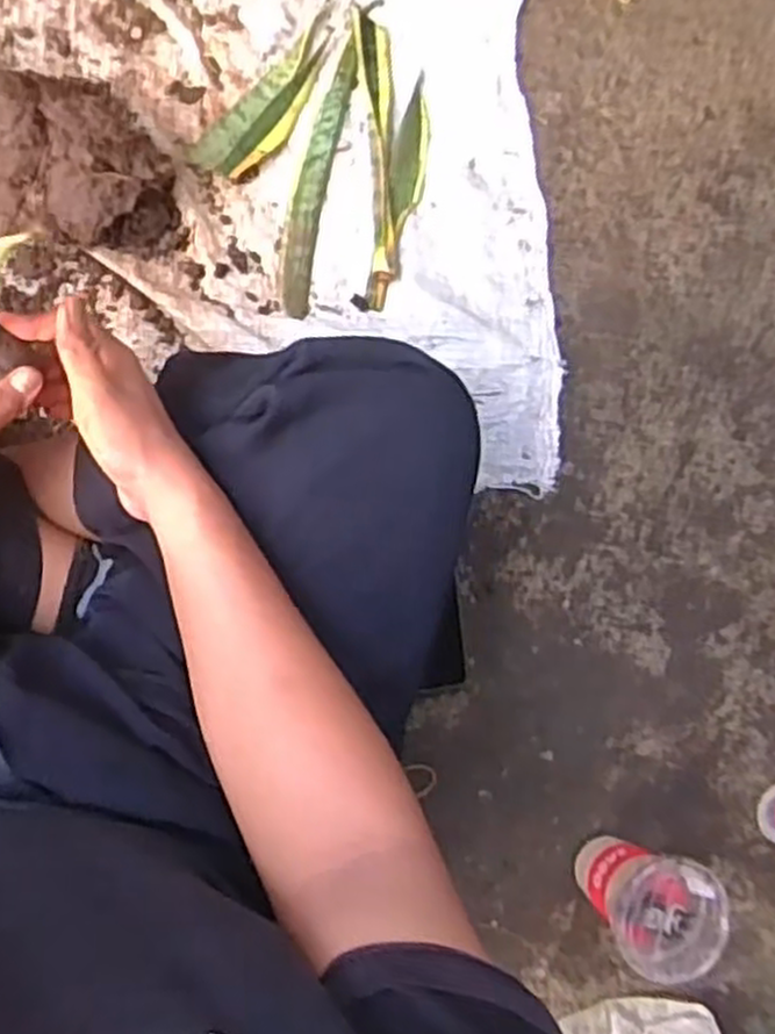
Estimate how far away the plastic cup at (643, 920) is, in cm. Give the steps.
Edges: (579, 888), (725, 888)
True size ≈ 12.2 cm
Size in the image = 725 − 579 = 146 px
Focal length ≈ 890 px
Distance = focal length × true size / size in the image = 890 × 12.2 / 146 = 74.4 cm
